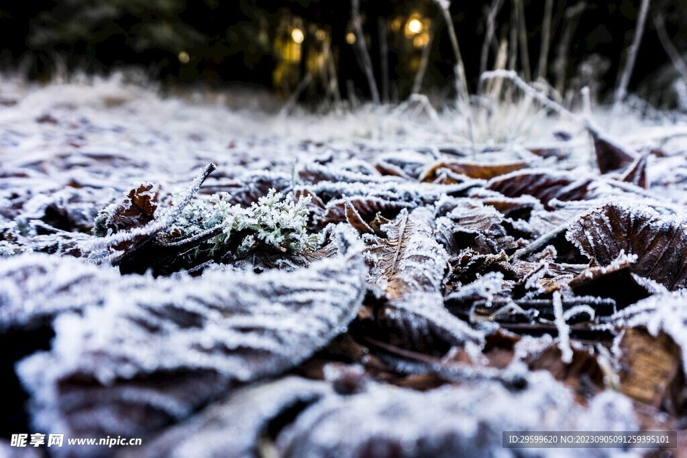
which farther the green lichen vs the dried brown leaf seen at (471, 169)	The dried brown leaf.
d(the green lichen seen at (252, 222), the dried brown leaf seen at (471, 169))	15 cm.
